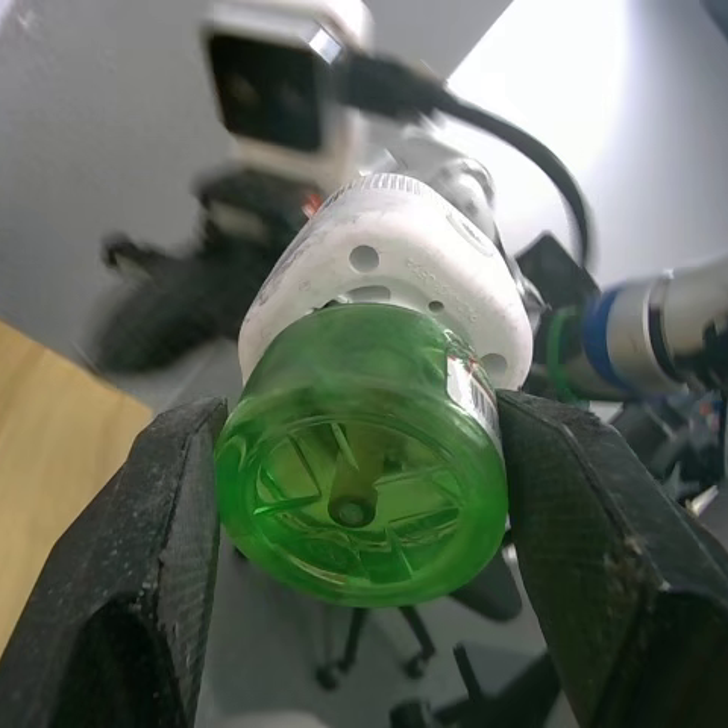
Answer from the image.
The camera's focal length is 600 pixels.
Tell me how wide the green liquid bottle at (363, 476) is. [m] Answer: about 0.041 metres
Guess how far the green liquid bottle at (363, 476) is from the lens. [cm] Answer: about 8.7 centimetres
